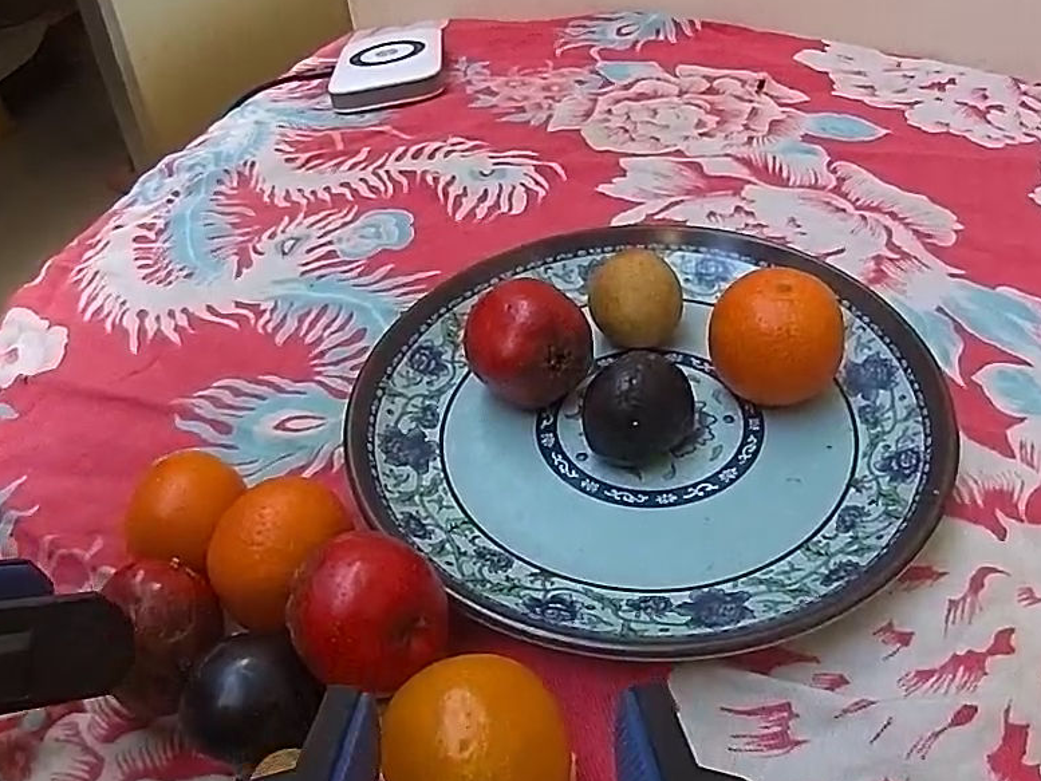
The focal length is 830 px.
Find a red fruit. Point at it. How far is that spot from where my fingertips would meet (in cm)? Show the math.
Where the fingertips would meet: at (510, 723), depth ≈ 12.9 cm
Red fruit: at (528, 340), depth ≈ 19.5 cm
Forward = object depth - fingertip depth = 19.5 - 12.9 = 6.6 cm
Right of the fingertips ≈ 0.5 cm
Down from the fingertips ≈ -7.4 cm
Straight-line distance = sqrt(forward^2 + right^2 + down^2) = sqrt(6.6^2 + 0.5^2 + (-7.4)^2) = 9.9 cm
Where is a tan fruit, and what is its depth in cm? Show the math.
Position in the image: (635, 294)
Edges: (587, 298), (683, 298)
Apparent size = 683 - 587 = 96 px
Physical size ≈ 2.6 cm
Depth = focal length * physical size / apparent size = 830 * 2.6 / 96 = 22.5 cm
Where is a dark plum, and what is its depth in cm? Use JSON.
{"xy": [638, 407], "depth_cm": 18.4}
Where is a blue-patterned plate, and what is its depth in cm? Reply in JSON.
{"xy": [769, 561], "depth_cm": 17.0}
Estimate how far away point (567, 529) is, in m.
0.184
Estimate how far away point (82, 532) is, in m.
0.206
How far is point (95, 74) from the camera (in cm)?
251.5
